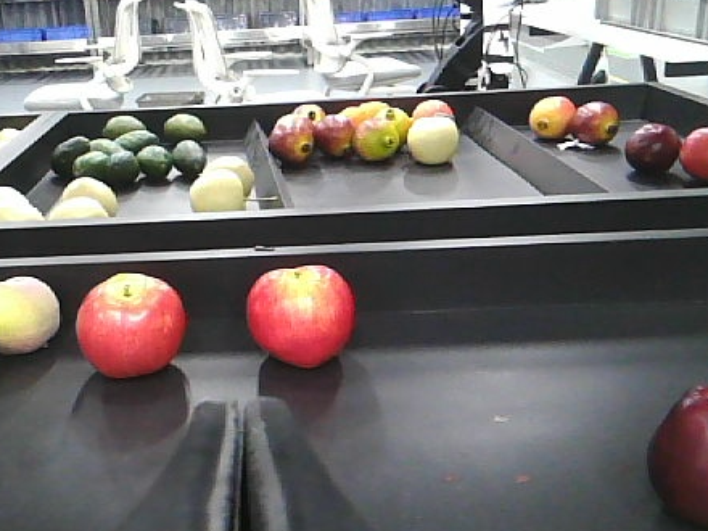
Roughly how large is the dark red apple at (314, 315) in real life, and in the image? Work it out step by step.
Actual span ≈ 9.7 cm
Opposite edges: (247, 323), (355, 311)
Span in the image = √((355 − 247)² + (323 − 311)²) = 109 px
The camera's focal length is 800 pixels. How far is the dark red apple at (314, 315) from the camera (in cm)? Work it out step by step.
Distance from the camera = focal length × actual span / span in the image = 800 × 9.7 / 109 = 71.2 cm
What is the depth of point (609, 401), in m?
0.646
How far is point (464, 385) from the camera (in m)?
0.682
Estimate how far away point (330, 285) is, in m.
0.710
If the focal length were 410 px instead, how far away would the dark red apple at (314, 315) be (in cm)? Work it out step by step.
Distance from the camera = focal length × actual span / span in the image = 410 × 9.7 / 109 = 36.5 cm
